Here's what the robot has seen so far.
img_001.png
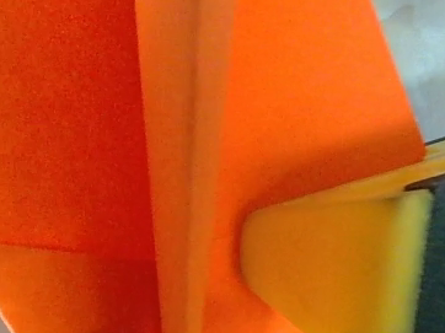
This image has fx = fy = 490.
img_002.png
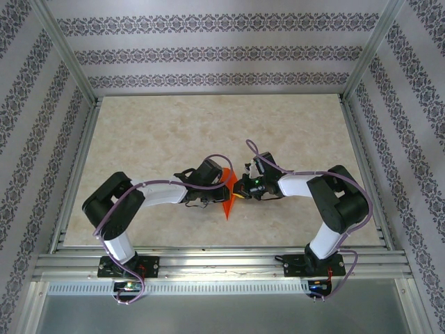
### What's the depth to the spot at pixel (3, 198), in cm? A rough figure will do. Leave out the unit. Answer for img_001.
8

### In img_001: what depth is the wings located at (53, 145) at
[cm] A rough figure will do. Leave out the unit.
8

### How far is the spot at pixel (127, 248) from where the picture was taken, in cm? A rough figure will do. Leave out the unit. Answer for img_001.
9

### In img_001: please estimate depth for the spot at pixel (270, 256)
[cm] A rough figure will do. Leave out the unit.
9

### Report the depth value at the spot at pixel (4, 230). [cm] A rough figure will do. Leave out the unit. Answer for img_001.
8

